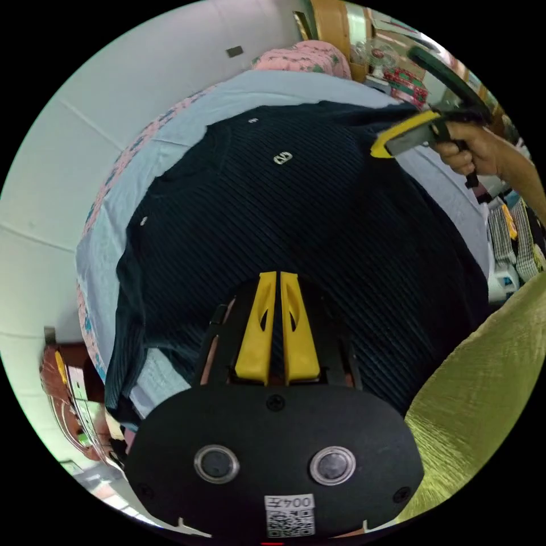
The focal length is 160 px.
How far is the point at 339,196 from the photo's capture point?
0.656ft

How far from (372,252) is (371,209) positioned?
0.214ft

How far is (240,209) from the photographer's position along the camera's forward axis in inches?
8.70

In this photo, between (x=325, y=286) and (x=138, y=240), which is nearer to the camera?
(x=325, y=286)

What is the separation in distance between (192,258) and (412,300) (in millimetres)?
321

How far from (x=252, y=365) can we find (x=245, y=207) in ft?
0.702

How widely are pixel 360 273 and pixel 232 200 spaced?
211mm

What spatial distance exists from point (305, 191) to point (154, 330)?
0.324 m

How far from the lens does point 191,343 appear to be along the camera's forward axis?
0.207 metres

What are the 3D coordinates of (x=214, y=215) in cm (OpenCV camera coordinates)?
(-9.5, -9.7, 22.7)

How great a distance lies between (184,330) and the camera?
0.693ft

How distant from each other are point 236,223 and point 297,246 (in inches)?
3.66

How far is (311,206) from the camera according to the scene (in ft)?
0.672

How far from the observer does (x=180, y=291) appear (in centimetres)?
22.0

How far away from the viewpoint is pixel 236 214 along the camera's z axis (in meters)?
0.221

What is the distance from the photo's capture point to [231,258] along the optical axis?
0.701 ft

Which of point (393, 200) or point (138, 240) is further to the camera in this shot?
point (138, 240)

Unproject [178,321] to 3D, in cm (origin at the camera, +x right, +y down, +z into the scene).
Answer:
(-14.8, 6.6, 21.4)

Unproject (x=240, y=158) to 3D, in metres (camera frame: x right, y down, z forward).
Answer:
(-0.061, -0.213, 0.237)

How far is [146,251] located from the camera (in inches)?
9.67
